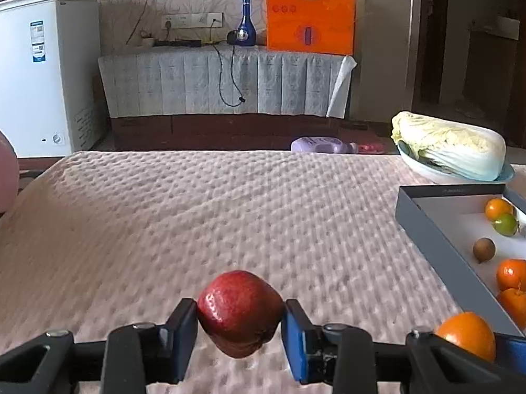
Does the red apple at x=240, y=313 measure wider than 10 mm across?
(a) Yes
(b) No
(a) Yes
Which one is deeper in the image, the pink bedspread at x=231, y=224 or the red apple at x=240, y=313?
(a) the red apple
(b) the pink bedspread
(b) the pink bedspread
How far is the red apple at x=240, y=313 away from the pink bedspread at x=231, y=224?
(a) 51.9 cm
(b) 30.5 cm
(b) 30.5 cm
